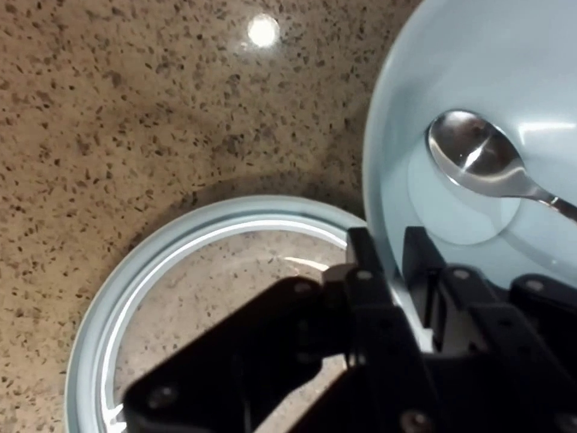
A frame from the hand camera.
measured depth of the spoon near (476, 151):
22.2 centimeters.
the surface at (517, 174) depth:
22.2 centimeters.
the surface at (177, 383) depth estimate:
8.7 centimeters.
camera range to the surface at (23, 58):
21.0 centimeters.
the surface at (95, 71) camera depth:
21.6 centimeters.
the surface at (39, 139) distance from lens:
21.2 centimeters.
